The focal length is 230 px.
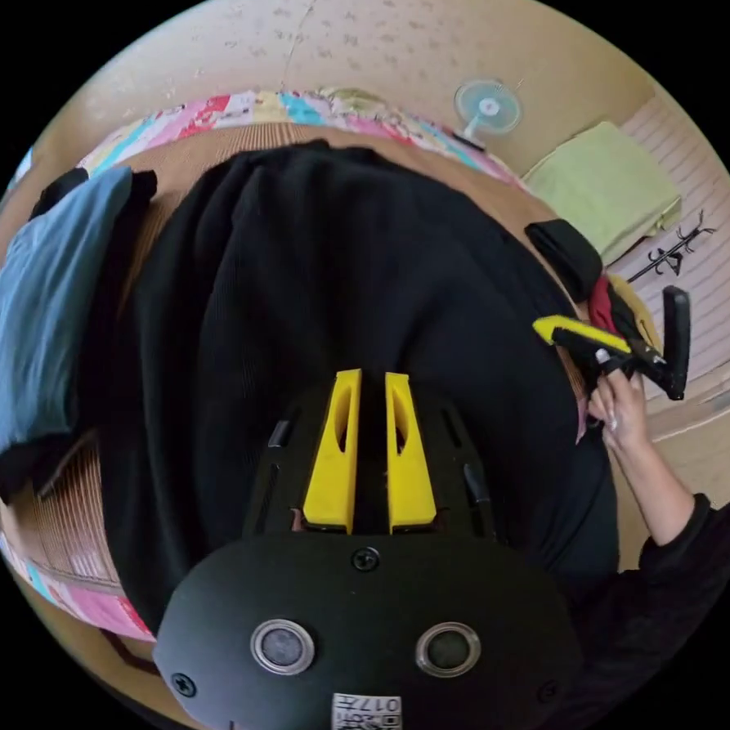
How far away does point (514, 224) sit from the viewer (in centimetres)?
49.0

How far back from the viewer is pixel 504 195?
59.0cm

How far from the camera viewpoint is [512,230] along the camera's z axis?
46.0 cm

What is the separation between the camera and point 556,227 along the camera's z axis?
0.466 metres

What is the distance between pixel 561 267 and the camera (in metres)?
0.448

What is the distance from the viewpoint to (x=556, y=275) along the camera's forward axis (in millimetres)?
464

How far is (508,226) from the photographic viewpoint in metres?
0.462
